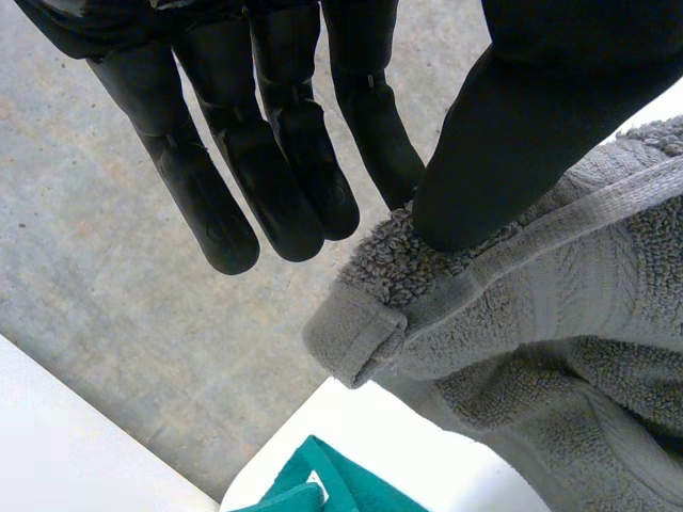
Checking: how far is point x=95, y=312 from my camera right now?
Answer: About 59.1 centimetres from the camera.
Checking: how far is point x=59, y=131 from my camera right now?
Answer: About 56.5 centimetres from the camera.
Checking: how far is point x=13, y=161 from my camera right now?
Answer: About 55.5 centimetres from the camera.
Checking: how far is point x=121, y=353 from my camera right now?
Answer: About 60.2 centimetres from the camera.
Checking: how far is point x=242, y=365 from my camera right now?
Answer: About 64.3 centimetres from the camera.
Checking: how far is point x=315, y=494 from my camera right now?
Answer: About 40.0 centimetres from the camera.
